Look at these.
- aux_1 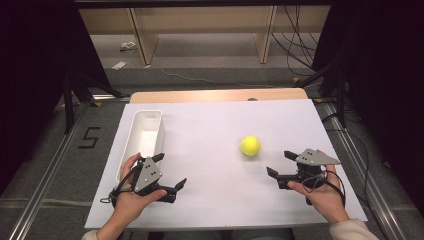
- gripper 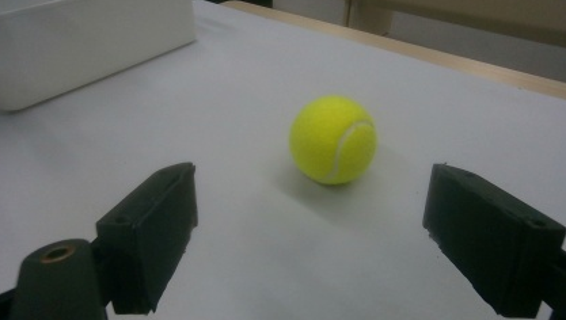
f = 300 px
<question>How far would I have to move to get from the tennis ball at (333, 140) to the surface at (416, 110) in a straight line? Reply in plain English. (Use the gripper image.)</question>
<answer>17 centimeters or so.</answer>
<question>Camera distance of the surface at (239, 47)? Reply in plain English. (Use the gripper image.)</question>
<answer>That's 44 centimeters.</answer>
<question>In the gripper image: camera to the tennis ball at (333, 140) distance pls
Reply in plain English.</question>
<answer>I'd estimate 20 centimeters.</answer>
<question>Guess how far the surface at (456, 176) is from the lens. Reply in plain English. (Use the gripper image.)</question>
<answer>It's about 9 centimeters away.</answer>
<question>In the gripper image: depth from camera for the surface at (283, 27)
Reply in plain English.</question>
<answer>It's roughly 49 centimeters from the lens.</answer>
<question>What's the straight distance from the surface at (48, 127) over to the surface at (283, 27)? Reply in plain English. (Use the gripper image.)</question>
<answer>About 36 centimeters, straight-line.</answer>
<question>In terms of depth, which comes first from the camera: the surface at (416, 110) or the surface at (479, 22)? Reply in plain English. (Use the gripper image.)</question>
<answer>the surface at (416, 110)</answer>
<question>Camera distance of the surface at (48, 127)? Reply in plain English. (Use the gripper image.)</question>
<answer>The depth is 30 centimeters.</answer>
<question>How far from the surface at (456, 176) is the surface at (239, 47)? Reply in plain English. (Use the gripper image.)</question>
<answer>41 centimeters</answer>
